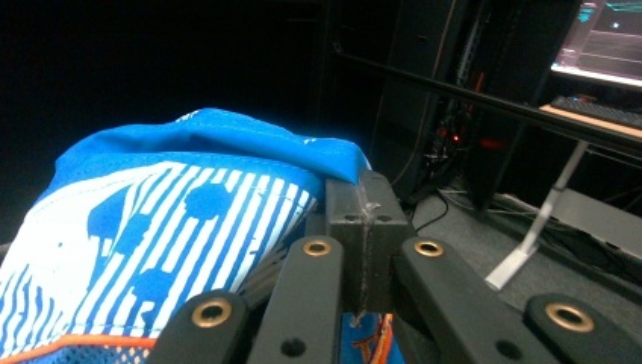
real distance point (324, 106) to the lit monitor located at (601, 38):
104.1 cm
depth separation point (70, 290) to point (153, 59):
93.4 cm
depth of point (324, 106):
147.4 cm
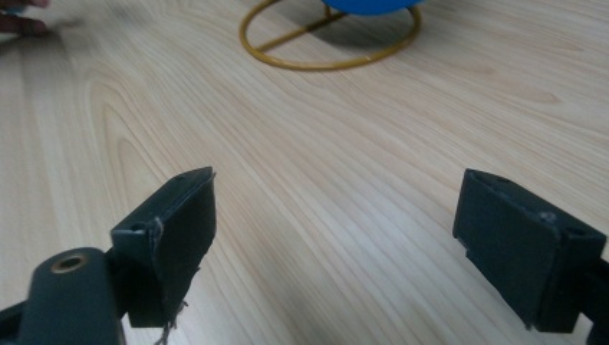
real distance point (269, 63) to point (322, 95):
6.1 cm
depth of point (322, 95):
21.3 cm
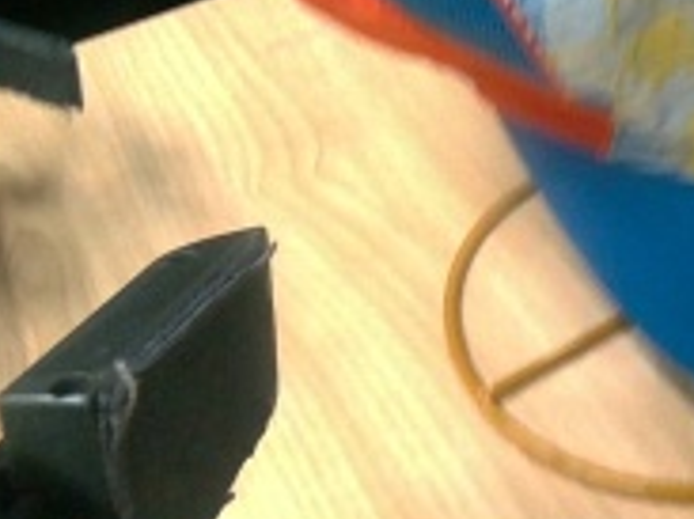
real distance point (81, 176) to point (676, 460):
29.3 cm
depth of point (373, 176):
35.9 cm
